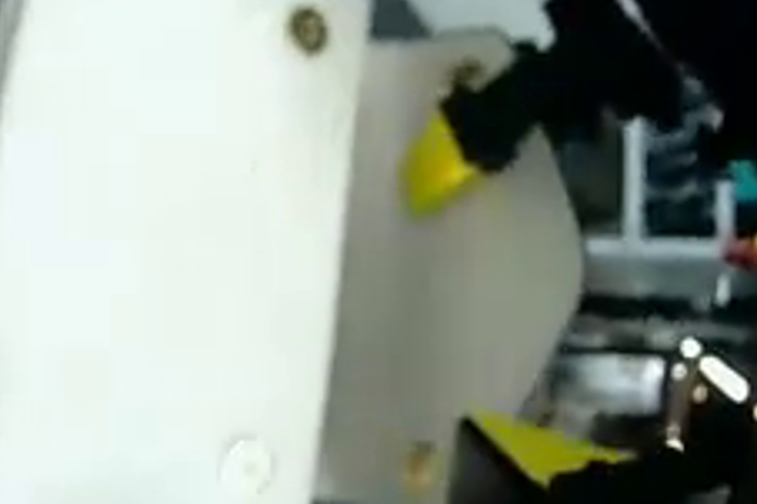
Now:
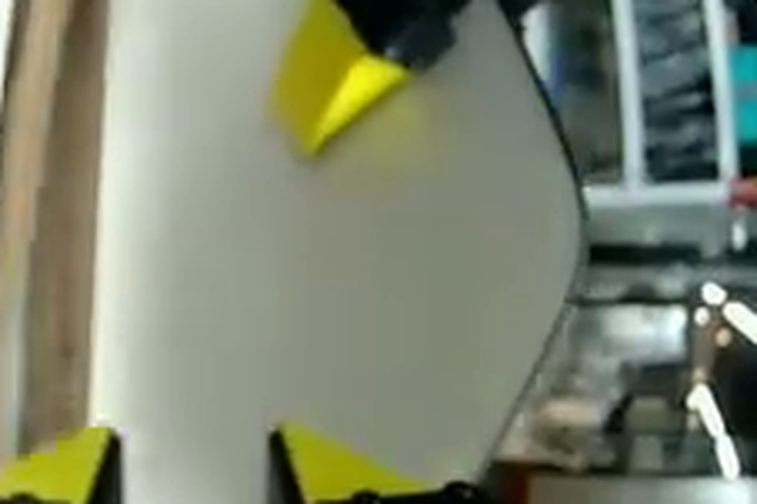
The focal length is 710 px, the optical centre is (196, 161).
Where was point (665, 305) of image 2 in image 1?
[646, 357]
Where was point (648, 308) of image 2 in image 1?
[627, 359]
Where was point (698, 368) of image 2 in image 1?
[672, 423]
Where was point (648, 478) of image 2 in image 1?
out of view
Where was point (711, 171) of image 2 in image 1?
[708, 229]
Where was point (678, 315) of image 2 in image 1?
[656, 368]
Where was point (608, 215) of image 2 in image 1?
[603, 265]
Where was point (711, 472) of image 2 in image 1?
out of view
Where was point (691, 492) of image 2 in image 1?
out of view
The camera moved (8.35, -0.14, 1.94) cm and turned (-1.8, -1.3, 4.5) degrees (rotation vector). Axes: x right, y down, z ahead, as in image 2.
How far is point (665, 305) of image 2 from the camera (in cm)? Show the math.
Match in image 1: (646, 357)
Lens distortion: too large to triangulate
Depth by eye ≈ 310.0 cm
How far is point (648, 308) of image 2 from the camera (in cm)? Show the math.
Match in image 1: (627, 359)
Lens distortion: too large to triangulate
Depth by eye ≈ 323.2 cm
